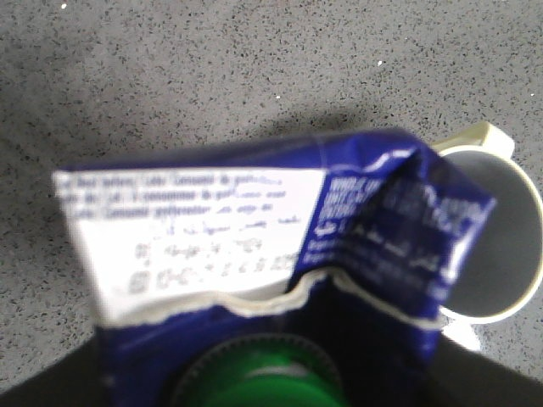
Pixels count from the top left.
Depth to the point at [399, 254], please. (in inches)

Around 2.8 in.

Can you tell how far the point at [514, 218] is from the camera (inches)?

Around 8.6 in.

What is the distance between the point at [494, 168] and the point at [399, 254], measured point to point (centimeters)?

Around 18.1 cm.

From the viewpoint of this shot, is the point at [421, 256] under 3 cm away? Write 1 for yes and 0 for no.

0

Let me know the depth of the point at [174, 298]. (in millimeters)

Around 66 mm.

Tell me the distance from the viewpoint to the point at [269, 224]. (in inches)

Around 2.7 in.

